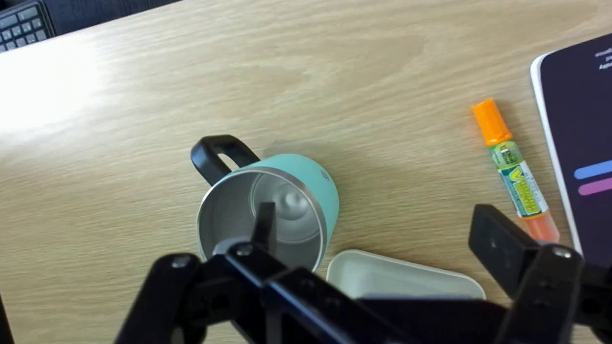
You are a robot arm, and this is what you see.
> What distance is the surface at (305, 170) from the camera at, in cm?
26.9 cm
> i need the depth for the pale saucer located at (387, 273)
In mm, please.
338 mm
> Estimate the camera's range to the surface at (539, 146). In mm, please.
300 mm
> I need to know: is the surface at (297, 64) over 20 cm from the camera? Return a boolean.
True
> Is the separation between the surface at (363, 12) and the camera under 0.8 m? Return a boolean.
True
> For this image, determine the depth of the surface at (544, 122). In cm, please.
29.0 cm
